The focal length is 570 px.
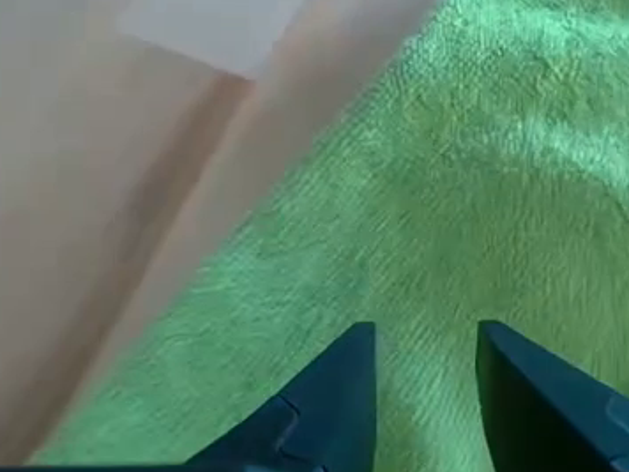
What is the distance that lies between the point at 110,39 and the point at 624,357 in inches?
6.04

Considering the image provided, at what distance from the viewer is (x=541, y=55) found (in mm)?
150

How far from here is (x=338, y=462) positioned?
0.201ft

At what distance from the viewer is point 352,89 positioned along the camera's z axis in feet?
0.510

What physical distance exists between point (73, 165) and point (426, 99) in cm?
9.0

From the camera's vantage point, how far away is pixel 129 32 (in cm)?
16.3

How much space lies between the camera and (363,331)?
9.8cm

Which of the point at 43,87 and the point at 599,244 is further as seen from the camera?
the point at 43,87

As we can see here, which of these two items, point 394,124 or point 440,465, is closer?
point 440,465

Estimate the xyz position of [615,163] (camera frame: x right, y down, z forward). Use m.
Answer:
(0.075, -0.018, 0.135)

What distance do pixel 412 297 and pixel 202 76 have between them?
3.21 inches

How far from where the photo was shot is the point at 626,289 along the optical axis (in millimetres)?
124

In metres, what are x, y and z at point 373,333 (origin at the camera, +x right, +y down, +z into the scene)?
(0.010, 0.017, 0.097)

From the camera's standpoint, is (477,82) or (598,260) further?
(477,82)

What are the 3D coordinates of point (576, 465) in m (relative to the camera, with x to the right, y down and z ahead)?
(0.030, 0.026, 0.062)

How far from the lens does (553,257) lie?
12.9 cm

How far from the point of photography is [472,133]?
0.470ft

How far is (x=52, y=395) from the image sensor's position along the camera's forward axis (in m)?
0.127

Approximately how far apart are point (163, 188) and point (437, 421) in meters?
0.085
